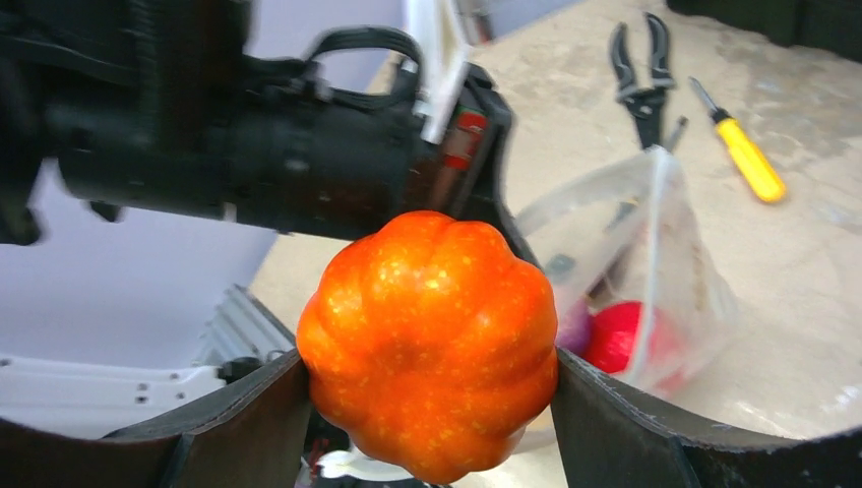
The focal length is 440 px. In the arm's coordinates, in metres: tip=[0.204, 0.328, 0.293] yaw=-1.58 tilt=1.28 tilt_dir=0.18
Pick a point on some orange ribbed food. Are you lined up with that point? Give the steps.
Orange ribbed food: at (431, 341)
Where the gripper would land, going straight down: (431, 358)
Error right in the image ≈ 0.022 m
Error up in the image ≈ -0.006 m, ignoring height (the point only appears above the landing spot because of the viewpoint)
Image right, in the arm's axes = (cos(yaw), sin(yaw)) = (cos(-1.58), sin(-1.58)) = (-0.009, -1.000)
Image up, in the arm's axes = (-sin(yaw), cos(yaw)) = (1.000, -0.009)
Move = error right × image right + error up × image up = 0.022 × (-0.009, -1.000) + (-0.006) × (1.000, -0.009) = (-0.006, -0.022) m
Goal = tip + move = (0.204, 0.328) + (-0.006, -0.022) = (0.198, 0.306) m
Distance to move = √((-0.006)² + (-0.022)²) = 0.023 m
Lined up (within 0.02 m)? 0.023 ≥ 0.02, so no
